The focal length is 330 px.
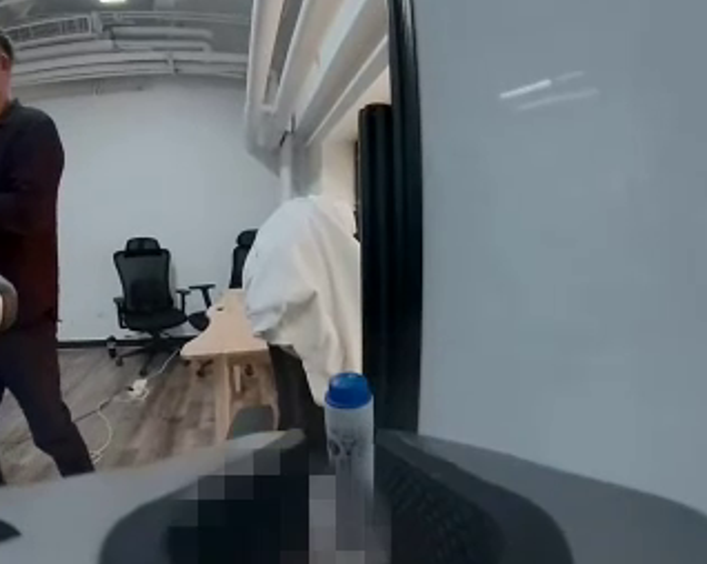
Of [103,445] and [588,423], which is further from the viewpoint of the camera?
[103,445]

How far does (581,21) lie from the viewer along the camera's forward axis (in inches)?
2.96

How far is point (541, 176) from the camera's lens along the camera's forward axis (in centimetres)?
10.0

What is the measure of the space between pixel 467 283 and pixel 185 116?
352.4 cm

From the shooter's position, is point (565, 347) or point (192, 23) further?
point (192, 23)

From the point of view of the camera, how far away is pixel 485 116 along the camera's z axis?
4.62 inches

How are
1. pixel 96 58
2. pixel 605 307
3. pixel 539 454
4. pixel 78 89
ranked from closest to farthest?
1. pixel 605 307
2. pixel 539 454
3. pixel 96 58
4. pixel 78 89

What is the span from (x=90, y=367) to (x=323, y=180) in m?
2.507

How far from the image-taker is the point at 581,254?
91 mm

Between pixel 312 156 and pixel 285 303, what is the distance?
212.4 cm

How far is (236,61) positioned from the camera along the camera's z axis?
2565 mm

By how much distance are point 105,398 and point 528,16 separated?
269.7cm

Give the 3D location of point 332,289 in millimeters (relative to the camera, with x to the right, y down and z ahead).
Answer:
(-53, 19, 836)

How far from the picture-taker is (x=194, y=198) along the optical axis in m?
2.919

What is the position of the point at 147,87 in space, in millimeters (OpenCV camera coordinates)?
(-1982, -1887, 2654)

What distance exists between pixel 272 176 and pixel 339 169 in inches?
43.37

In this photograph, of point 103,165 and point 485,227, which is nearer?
point 485,227

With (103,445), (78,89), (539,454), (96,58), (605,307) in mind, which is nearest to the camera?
(605,307)

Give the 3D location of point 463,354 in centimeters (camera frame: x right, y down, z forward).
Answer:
(4.8, 3.2, 14.3)

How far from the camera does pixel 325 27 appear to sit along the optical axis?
3.950 ft

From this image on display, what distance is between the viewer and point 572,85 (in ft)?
0.275

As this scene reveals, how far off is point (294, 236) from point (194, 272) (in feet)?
8.299

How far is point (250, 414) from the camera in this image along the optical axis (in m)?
0.658
